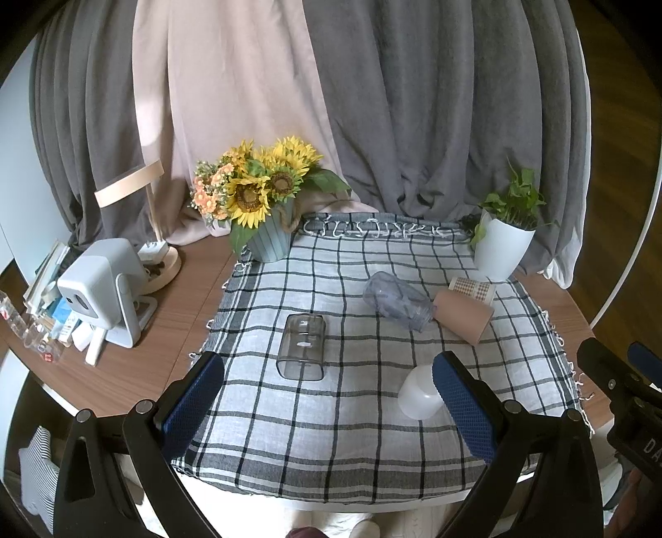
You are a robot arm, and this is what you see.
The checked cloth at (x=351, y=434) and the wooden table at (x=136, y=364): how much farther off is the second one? approximately 0.072 m
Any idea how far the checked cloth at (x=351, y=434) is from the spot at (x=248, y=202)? approximately 0.399 m
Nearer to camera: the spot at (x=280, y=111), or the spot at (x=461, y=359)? the spot at (x=461, y=359)
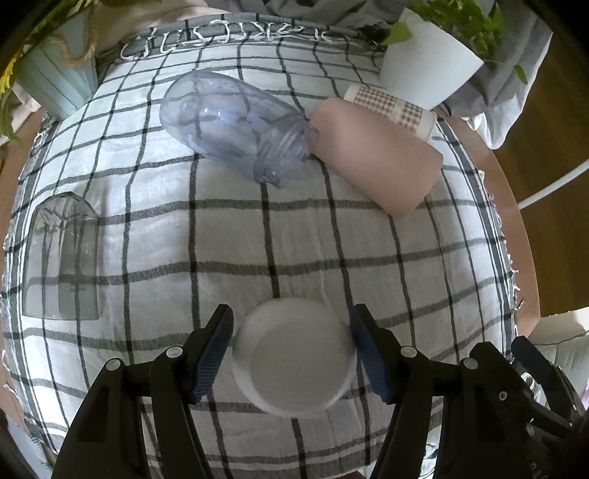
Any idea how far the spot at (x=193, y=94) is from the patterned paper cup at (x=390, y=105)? approximately 0.174 m
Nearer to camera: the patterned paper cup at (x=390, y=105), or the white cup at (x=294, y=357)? the white cup
